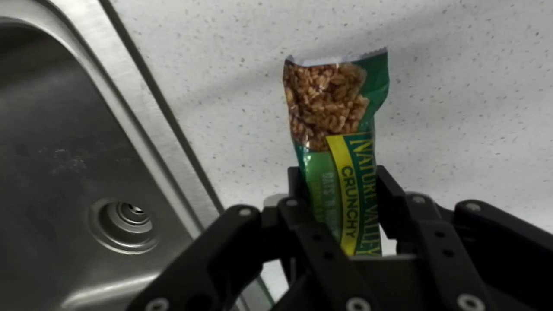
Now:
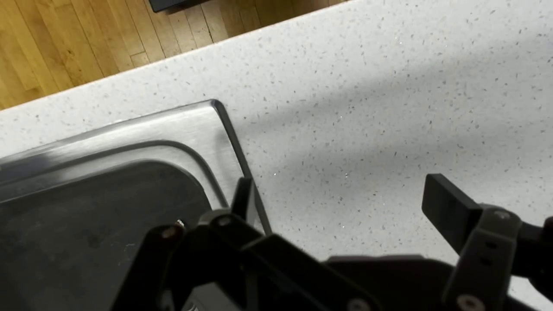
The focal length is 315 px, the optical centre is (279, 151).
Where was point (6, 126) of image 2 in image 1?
out of view
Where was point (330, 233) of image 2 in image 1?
[237, 105]
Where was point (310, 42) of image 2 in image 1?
out of view
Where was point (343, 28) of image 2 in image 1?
out of view
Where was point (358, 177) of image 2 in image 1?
[259, 28]
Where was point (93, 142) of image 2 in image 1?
out of view
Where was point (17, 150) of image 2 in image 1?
out of view
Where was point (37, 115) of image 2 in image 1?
out of view
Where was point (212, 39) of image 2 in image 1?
out of view
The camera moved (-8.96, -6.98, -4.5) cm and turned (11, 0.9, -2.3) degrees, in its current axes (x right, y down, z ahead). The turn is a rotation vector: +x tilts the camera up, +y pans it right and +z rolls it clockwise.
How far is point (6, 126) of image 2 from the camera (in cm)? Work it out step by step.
In image 1: out of view, so can't triangulate
Depth by eye ≈ 28.2 cm
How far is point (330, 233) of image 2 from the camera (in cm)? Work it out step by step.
In image 1: (237, 105)
Lens distortion: small
Without the rotation = (237, 105) rotated by (-11, -0.9, 2.3) degrees = (233, 164)
Disparity in x = 233 - 330 = -97 px
Pixels from centre = 233 - 279 = -46 px
Depth = (focal length * move right - pixels from centre * move ahead) / disparity = (315 * (-8.96) - (-46) * (-4.5)) / (-97) = (-2822.4 - 207) / (-97) = -3029.4 / (-97) = 31.2 cm
